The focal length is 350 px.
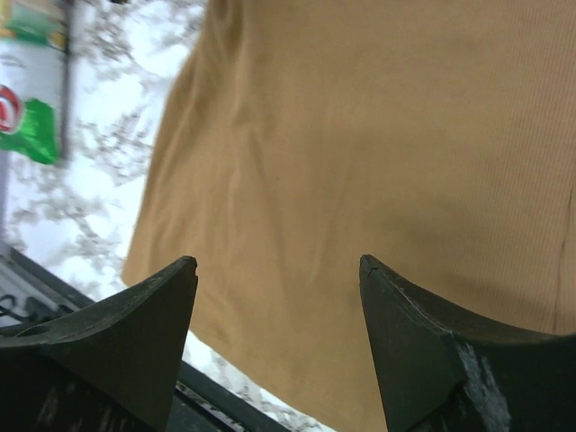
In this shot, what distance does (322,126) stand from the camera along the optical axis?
237 mm

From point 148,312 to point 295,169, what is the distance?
0.167m

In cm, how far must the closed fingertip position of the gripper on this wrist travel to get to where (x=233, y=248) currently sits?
13.9

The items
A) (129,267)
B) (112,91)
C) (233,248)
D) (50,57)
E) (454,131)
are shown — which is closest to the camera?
(454,131)

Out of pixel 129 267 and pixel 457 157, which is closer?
pixel 457 157

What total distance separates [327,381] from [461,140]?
0.551 ft

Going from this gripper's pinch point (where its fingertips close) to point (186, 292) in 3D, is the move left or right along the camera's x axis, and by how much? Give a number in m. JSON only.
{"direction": "left", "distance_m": 0.034}

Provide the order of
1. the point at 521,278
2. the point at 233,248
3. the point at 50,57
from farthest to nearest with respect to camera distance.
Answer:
the point at 50,57
the point at 233,248
the point at 521,278

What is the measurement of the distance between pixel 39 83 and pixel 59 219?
0.178 metres

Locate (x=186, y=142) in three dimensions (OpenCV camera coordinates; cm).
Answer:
(-9.3, -6.8, 31.7)

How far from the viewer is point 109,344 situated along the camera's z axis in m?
0.079

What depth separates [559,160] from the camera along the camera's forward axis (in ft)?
0.528

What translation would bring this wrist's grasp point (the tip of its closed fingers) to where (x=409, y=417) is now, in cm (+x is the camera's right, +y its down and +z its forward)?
(3.6, 3.1, -6.1)

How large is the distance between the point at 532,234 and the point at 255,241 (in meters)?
0.176

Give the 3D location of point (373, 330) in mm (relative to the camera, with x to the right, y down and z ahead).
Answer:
(30, 41, 127)

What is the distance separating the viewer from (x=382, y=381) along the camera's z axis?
0.381ft

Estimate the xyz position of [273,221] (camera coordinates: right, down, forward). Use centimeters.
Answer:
(-1.3, 0.3, 26.0)

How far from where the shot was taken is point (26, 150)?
0.469 meters

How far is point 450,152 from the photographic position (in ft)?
0.621

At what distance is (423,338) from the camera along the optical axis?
0.257 feet

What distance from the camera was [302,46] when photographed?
24.7 centimetres

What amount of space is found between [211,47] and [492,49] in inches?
8.45

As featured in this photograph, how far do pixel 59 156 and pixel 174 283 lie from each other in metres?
0.478

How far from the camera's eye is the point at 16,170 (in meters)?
0.591

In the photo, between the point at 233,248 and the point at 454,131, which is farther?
the point at 233,248

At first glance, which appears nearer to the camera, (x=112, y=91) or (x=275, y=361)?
(x=275, y=361)

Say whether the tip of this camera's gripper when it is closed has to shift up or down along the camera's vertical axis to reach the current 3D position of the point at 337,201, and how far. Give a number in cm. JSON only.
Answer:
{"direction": "up", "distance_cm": 3.1}
